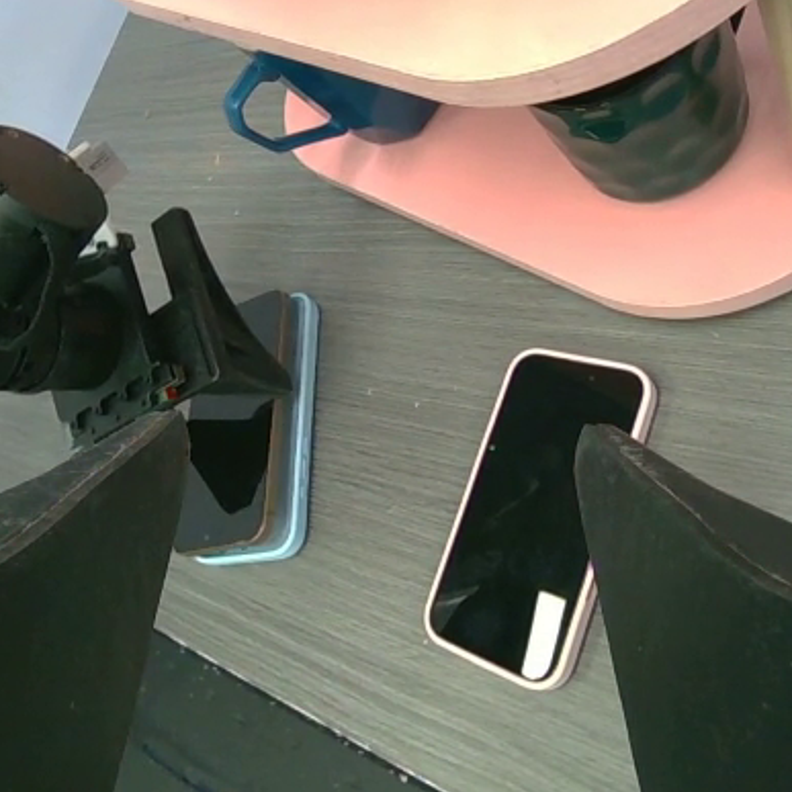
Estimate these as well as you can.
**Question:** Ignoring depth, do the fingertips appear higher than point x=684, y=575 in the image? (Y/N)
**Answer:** Y

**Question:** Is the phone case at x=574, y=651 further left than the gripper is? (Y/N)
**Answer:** N

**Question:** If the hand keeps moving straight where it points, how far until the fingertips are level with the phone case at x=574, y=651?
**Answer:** 3.8 cm

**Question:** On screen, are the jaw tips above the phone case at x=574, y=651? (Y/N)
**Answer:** Y

